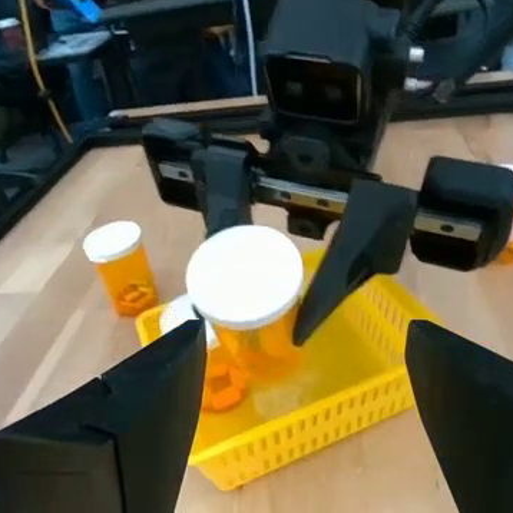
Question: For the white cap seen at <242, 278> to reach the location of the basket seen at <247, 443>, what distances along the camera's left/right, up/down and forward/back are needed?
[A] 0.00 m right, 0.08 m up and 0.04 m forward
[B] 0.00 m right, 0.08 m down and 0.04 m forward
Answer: [B] 0.00 m right, 0.08 m down and 0.04 m forward

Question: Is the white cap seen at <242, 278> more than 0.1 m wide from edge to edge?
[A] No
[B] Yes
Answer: [A] No

